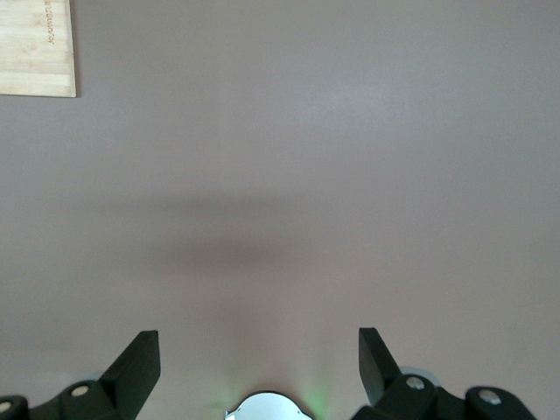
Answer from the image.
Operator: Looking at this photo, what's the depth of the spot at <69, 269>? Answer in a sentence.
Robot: The camera is 26.5 inches from the spot at <69, 269>.
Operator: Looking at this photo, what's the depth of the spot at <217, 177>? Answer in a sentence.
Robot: The camera is 24.5 inches from the spot at <217, 177>.
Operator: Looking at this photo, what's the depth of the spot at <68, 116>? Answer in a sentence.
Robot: The camera is 24.3 inches from the spot at <68, 116>.
